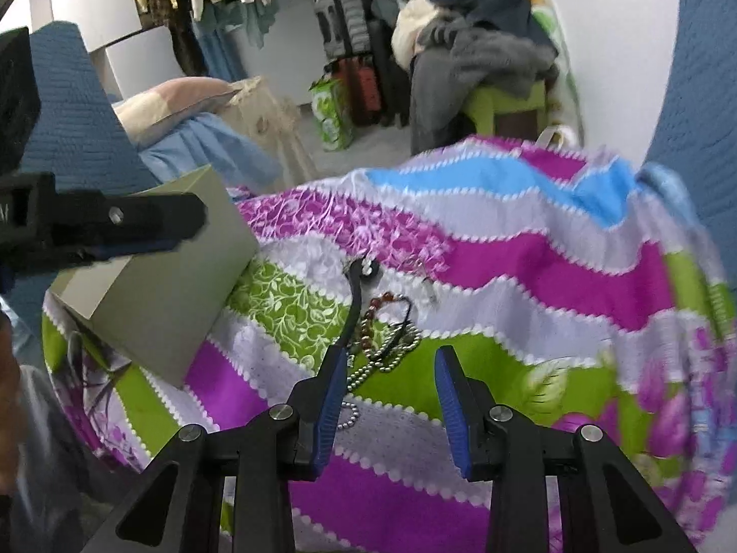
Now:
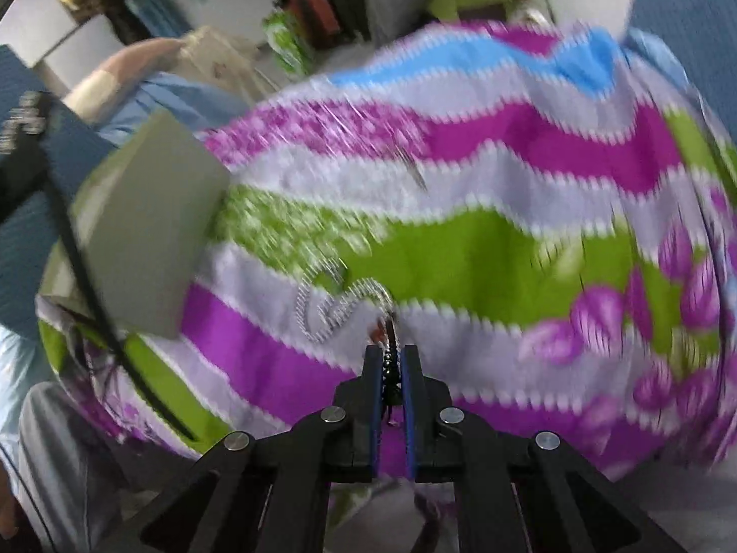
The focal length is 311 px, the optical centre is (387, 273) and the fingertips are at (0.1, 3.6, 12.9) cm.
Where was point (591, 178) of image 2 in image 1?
[587, 309]
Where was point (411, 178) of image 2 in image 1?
[425, 292]
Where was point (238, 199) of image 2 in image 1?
[264, 275]
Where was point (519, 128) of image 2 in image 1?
[530, 257]
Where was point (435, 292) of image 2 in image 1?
[429, 405]
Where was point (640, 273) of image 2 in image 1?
[616, 402]
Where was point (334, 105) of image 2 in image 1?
[366, 204]
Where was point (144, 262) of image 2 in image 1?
[166, 310]
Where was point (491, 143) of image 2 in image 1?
[503, 268]
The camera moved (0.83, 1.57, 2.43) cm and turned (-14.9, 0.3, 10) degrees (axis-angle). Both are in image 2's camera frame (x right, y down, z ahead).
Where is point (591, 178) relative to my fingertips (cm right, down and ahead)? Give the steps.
Match in image 1: (587, 309)
Lens distortion: too large to triangulate
Depth ~ 17.8 cm
Right of the camera ~ 14.5 cm
Down from the camera ~ -6.8 cm
From the fingertips = (right, down, depth) - fingertips = (14.5, -6.8, 17.8) - (0.1, 3.6, 12.9) = (14.4, -10.4, 4.9) cm
Would closing now pinch that exact spot? no
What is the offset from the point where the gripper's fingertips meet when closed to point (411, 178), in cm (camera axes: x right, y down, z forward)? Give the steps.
Match in image 1: (425, 292)
Lens distortion: too large to triangulate
Depth ~ 21.8 cm
Right of the camera ~ 1.8 cm
Down from the camera ~ -6.9 cm
From the fingertips = (right, down, depth) - fingertips = (1.8, -6.9, 21.8) - (0.1, 3.6, 12.9) = (1.7, -10.5, 8.9) cm
Would closing now pinch that exact spot? no
